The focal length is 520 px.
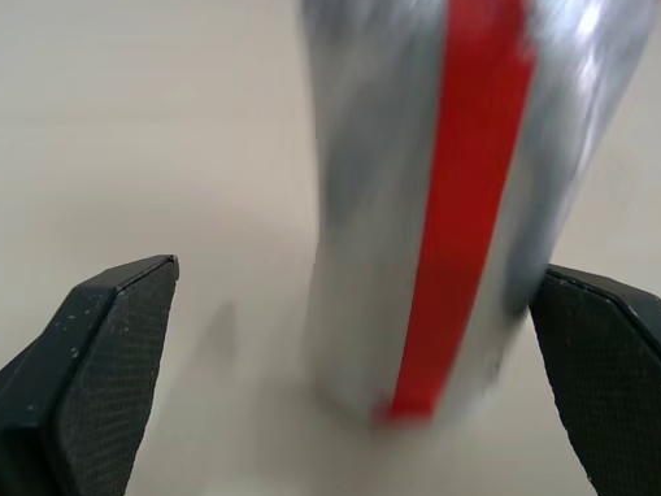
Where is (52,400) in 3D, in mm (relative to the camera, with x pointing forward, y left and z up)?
(57, 32, -17)

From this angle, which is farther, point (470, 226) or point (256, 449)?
point (256, 449)

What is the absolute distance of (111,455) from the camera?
0.069 metres

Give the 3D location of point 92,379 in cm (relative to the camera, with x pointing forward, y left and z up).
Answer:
(6.4, 3.0, -1.7)

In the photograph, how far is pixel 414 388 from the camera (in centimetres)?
10.0

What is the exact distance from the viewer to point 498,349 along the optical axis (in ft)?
0.323

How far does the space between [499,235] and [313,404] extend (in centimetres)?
6.5

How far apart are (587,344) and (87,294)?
75mm

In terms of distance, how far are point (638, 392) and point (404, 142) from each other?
4.5 cm

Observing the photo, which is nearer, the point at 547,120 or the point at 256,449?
the point at 547,120

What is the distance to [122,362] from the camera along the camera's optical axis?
0.237 feet

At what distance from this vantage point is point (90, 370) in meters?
0.063

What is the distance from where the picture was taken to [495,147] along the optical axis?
6.5 cm

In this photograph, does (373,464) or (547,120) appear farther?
(373,464)

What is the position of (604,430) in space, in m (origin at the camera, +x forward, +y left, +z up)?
(0.075, -0.039, -0.026)

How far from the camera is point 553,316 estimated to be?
8.7 cm

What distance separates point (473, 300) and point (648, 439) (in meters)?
0.030

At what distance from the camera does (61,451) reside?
58 mm

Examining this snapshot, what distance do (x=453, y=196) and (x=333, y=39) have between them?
26mm

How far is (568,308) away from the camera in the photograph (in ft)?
0.275

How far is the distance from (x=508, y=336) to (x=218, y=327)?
74 mm
